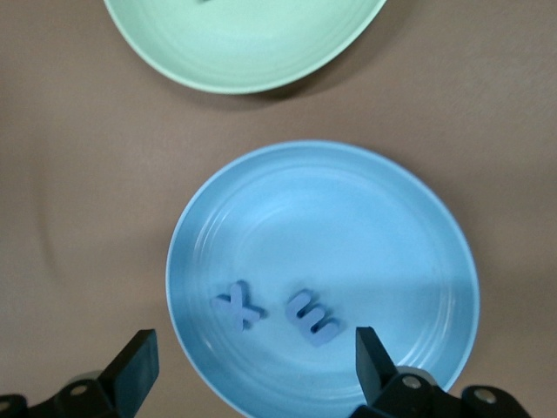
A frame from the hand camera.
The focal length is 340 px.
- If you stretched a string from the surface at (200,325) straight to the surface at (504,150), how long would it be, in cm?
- 23 cm
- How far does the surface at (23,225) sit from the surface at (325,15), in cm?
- 30 cm
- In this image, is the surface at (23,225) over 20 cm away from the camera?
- yes
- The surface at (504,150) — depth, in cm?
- 20 cm
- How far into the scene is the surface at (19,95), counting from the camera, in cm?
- 27 cm
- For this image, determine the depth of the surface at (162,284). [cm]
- 27 cm
